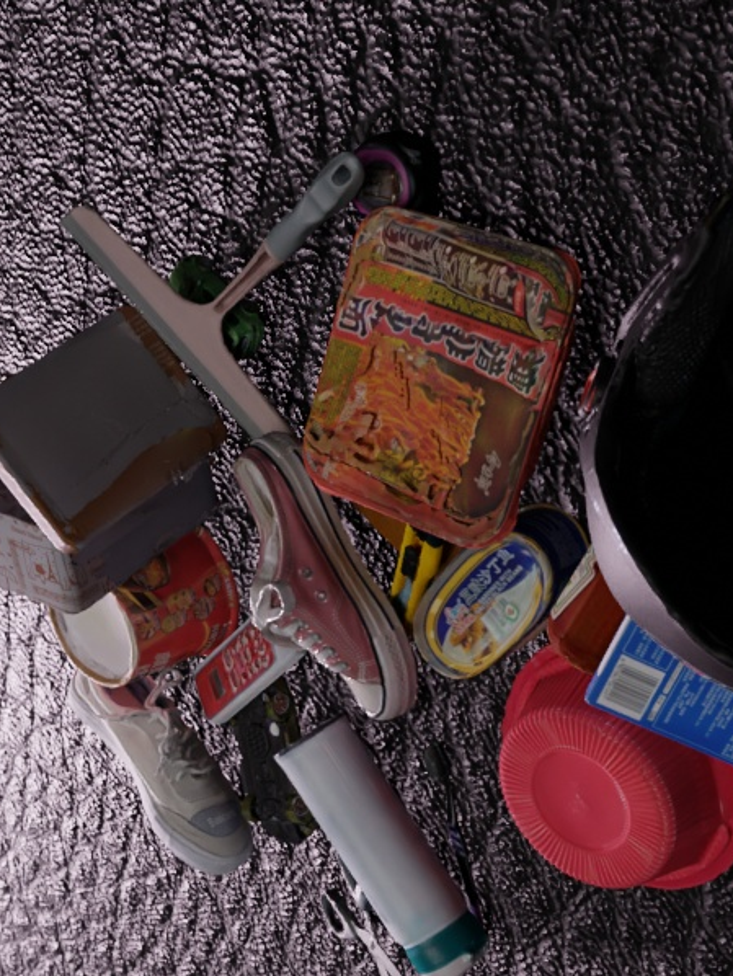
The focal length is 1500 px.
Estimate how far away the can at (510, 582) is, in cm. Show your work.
Edges: (420, 652), (582, 531)
Physical size across the line of sight ≈ 13.7 cm
Apparent size = √((582 − 420)² + (652 − 531)²) = 202 px
Depth = focal length × physical size ÷ apparent size = 1500 × 13.7 ÷ 202 = 101.7 cm
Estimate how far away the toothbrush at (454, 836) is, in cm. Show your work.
Edges: (431, 738), (479, 919)
Physical size across the line of sight ≈ 14.6 cm
Apparent size = √((479 − 431)² + (919 − 738)²) = 187 px
Depth = focal length × physical size ÷ apparent size = 1500 × 14.6 ÷ 187 = 117.1 cm
